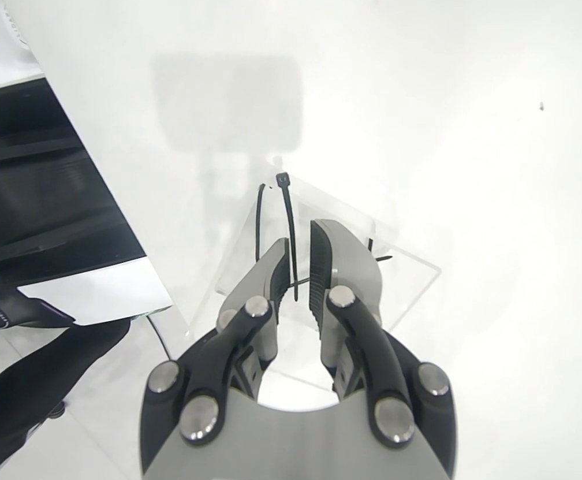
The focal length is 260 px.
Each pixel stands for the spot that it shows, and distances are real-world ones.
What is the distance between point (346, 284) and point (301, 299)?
0.080 metres

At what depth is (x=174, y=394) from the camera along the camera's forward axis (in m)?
0.068

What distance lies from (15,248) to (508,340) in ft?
2.212

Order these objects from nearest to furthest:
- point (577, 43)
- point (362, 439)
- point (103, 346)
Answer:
point (362, 439), point (577, 43), point (103, 346)

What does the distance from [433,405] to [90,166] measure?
0.599 metres

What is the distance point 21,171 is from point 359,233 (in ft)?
1.851

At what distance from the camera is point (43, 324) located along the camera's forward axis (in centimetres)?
58.2

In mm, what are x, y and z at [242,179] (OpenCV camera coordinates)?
(-26, -33, 142)

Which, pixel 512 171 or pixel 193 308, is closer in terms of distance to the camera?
pixel 512 171

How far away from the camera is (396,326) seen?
183mm

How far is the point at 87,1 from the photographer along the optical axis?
0.365 feet

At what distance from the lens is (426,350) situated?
193 mm

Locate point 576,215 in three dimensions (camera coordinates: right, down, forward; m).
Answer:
(0.174, -0.015, 0.149)

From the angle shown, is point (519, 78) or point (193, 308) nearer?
point (519, 78)

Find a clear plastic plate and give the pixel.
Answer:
(406, 280)

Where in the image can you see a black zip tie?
[291,218]

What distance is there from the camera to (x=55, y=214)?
47.1 centimetres

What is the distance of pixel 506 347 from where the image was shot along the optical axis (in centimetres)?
19.2

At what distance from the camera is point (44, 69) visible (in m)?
0.121
